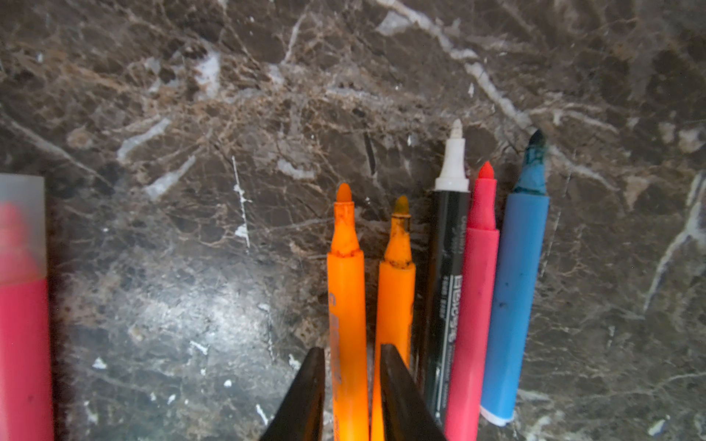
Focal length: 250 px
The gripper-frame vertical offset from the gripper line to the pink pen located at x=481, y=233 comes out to 3.9 cm up.
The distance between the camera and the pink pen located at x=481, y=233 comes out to 10.0 cm.
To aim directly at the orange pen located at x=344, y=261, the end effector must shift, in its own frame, up.
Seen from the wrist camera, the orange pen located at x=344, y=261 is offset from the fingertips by 0.4 cm to the left.
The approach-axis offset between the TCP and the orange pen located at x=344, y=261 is 1.5 cm.
